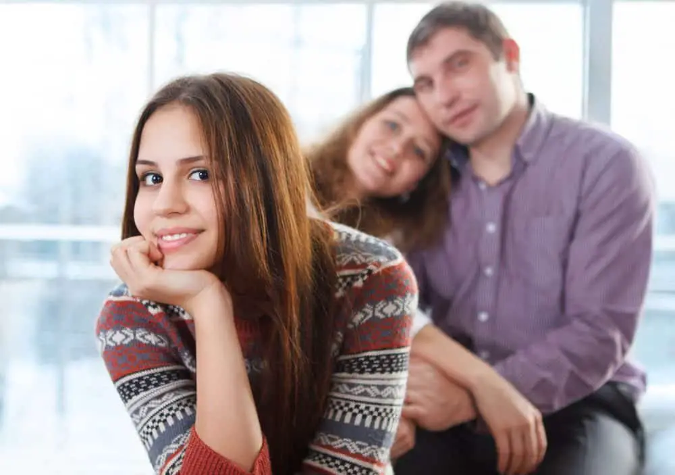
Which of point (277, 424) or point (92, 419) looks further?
point (92, 419)

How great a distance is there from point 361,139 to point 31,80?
2.63 ft

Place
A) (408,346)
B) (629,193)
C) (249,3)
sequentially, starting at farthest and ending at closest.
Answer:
(249,3), (629,193), (408,346)

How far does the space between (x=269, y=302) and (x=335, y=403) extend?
0.57 ft

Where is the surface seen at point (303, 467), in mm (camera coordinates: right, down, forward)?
(-49, 329, 1049)

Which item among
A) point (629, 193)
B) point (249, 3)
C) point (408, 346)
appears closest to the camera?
point (408, 346)

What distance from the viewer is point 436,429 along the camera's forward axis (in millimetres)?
1321

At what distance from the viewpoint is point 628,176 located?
1.29 m

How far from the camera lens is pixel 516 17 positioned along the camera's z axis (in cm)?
142

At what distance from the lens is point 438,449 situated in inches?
51.6

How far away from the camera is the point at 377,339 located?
3.38 ft

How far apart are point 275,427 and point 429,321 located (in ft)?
1.28

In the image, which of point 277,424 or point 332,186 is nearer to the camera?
point 277,424

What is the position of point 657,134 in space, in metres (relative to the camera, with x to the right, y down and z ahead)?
(0.64, -0.21, 1.46)

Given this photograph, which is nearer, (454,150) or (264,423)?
(264,423)

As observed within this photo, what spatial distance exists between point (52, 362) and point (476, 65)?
112 centimetres

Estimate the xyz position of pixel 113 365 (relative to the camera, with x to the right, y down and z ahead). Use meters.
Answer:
(-0.31, 0.18, 1.01)

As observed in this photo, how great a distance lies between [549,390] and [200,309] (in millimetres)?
680

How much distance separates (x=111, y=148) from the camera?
1.63 m

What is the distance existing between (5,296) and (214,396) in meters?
0.98

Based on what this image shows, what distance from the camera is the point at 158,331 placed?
3.41 ft

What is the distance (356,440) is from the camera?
1.02 meters

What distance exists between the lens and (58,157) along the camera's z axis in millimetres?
1648
